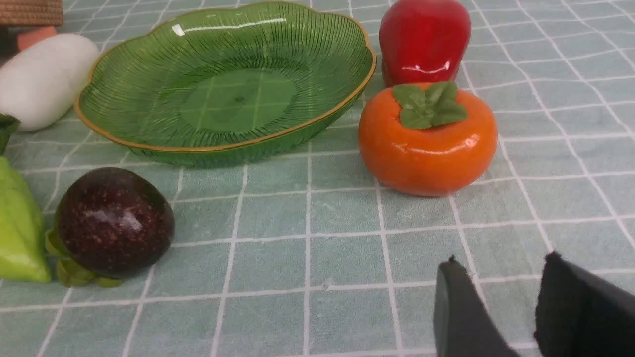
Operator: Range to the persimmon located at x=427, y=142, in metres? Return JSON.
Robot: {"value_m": 0.270}
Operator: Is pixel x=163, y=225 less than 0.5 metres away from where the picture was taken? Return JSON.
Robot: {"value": true}
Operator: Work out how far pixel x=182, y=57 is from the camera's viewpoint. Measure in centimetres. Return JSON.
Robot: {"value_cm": 45.3}
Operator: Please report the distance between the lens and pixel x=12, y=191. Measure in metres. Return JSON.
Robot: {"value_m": 0.287}
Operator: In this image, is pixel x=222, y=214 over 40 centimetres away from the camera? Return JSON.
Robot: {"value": false}
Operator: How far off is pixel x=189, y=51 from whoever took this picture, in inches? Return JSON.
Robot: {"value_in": 17.9}
